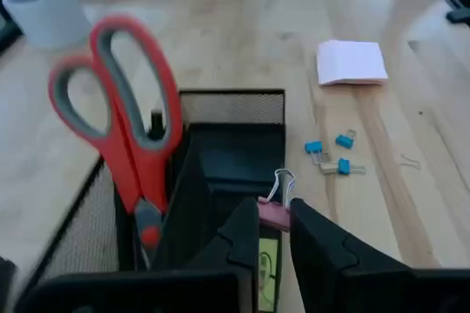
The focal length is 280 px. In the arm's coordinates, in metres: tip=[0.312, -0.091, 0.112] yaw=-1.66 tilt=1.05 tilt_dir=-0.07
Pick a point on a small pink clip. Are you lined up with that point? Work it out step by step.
Small pink clip: at (271, 214)
Going straight down, the gripper lands at: (269, 294)
Error right in the picture ≈ -0.002 m
Error up in the picture ≈ -0.005 m (measured in the arm's xy plane; from this camera angle, the point appears above the landing spot)
Picture right, in the arm's axes = (cos(yaw), sin(yaw)) = (cos(-1.66), sin(-1.66)) = (-0.089, -0.996)
Picture up, in the arm's axes = (-sin(yaw), cos(yaw)) = (0.996, -0.089)
Move = error right · picture right + error up · picture up = -0.002 · (-0.089, -0.996) + (-0.005) · (0.996, -0.089) = (-0.005, 0.002) m
New position = tip + move = (0.312, -0.091) + (-0.005, 0.002) = (0.307, -0.089) m
Distance to move = √((-0.005)² + 0.002²) = 0.005 m
Lined up (within 0.02 m)? 0.005 < 0.02, so yes
